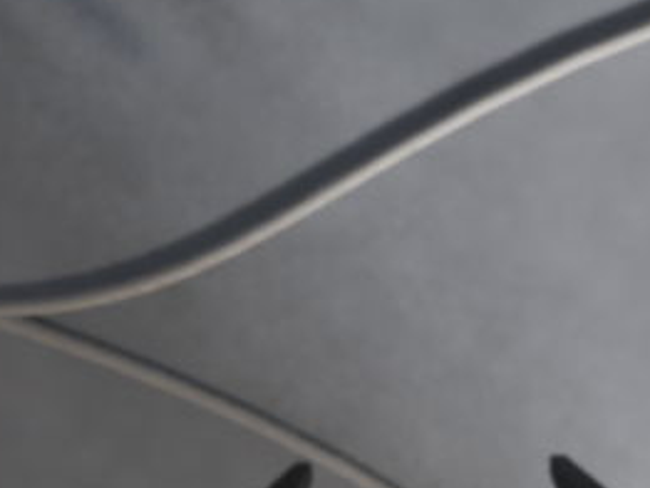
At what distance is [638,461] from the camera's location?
0.803 feet

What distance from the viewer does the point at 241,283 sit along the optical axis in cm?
26.8

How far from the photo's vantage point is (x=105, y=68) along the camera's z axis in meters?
0.28

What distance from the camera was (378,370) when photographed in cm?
26.1

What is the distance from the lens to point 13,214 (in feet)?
0.92

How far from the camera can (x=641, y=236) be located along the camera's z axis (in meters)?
0.24

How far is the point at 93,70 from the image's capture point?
275mm

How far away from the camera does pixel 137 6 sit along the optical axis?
27.2 centimetres

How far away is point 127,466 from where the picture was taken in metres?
0.28
